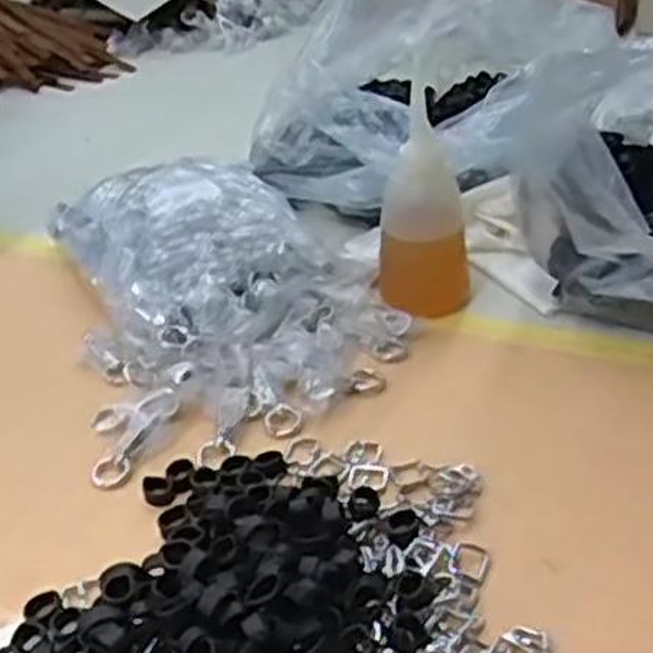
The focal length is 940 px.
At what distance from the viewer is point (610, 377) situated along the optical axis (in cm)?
60.5

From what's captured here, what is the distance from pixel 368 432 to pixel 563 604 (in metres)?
0.17

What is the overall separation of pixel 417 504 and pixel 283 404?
120 mm

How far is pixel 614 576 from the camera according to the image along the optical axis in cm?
46.7

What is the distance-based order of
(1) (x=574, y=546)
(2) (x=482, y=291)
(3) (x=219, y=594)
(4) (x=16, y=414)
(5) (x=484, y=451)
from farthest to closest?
(2) (x=482, y=291) > (4) (x=16, y=414) > (5) (x=484, y=451) > (1) (x=574, y=546) > (3) (x=219, y=594)

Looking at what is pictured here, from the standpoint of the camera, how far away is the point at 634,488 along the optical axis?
515 mm

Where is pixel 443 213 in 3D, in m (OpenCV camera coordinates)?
(0.081, -0.078, 0.648)

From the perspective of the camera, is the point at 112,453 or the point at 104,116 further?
the point at 104,116

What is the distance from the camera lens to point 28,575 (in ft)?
1.66

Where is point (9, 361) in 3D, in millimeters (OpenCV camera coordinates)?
(-220, 24, 667)

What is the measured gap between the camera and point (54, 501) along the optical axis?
0.55 meters

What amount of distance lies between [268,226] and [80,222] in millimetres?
175

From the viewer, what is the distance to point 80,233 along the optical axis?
74.0 centimetres

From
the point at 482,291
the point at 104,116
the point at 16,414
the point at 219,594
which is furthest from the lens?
the point at 104,116

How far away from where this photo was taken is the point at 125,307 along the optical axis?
2.147 ft

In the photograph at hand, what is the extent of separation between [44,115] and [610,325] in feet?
2.52

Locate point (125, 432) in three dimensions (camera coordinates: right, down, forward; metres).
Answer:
(-0.122, 0.064, 0.582)

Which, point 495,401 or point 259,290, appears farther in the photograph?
point 259,290

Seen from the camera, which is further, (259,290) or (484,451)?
(259,290)

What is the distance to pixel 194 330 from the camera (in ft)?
2.15

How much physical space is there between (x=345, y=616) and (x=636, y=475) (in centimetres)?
19.5

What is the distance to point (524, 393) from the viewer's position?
599mm

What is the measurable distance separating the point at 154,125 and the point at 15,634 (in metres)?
0.84
